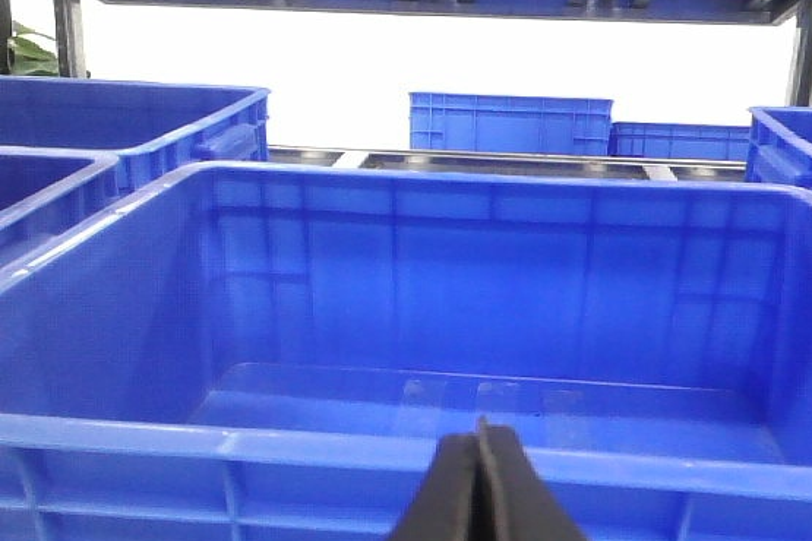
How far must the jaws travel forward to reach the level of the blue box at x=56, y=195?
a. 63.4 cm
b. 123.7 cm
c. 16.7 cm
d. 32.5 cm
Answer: d.
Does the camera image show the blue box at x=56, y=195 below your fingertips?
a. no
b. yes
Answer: a.
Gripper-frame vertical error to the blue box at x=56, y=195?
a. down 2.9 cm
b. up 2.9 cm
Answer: a.
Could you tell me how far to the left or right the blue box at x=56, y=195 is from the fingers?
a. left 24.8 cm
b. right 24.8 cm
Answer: a.
